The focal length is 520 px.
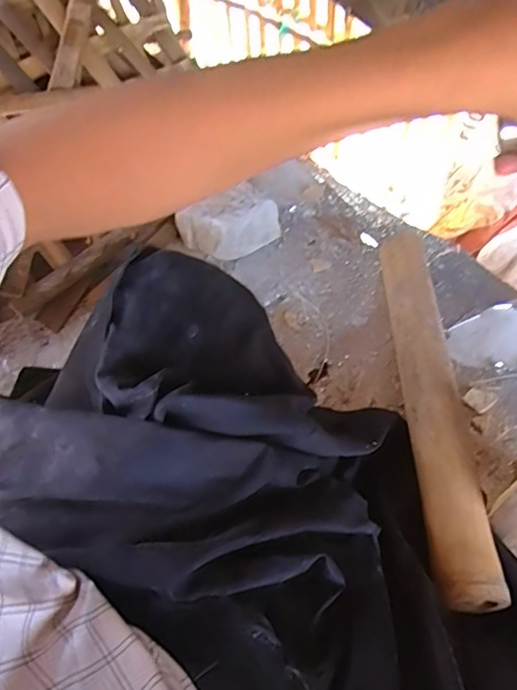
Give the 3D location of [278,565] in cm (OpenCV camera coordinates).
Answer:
(1.7, 18.6, 44.4)

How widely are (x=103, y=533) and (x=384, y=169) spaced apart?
1.75 metres

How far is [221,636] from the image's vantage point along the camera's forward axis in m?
0.42

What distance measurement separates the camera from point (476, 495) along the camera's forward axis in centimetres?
56.7

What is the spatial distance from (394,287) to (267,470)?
0.39 meters

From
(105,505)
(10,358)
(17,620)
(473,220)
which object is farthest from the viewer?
(473,220)

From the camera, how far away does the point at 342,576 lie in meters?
0.46

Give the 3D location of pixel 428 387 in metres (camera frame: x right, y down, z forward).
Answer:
(0.213, 0.053, 0.656)

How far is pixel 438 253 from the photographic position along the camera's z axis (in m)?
0.89

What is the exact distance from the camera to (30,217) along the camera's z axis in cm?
30.6

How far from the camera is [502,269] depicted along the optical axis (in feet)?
4.38

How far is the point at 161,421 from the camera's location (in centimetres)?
47.9

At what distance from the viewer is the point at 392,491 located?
0.62 meters

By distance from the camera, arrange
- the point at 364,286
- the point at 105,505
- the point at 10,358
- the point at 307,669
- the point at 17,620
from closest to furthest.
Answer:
1. the point at 17,620
2. the point at 307,669
3. the point at 105,505
4. the point at 10,358
5. the point at 364,286

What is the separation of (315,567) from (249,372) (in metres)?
0.22

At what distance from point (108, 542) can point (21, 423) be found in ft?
0.53

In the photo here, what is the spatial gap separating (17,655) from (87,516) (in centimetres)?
12.5

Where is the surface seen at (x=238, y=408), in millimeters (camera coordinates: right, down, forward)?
(-19, 61, 499)

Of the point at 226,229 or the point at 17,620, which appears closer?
the point at 17,620

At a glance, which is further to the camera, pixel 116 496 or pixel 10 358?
pixel 10 358

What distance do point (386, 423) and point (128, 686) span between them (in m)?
0.41

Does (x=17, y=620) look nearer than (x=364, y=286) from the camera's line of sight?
Yes

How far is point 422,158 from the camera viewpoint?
5.861 feet
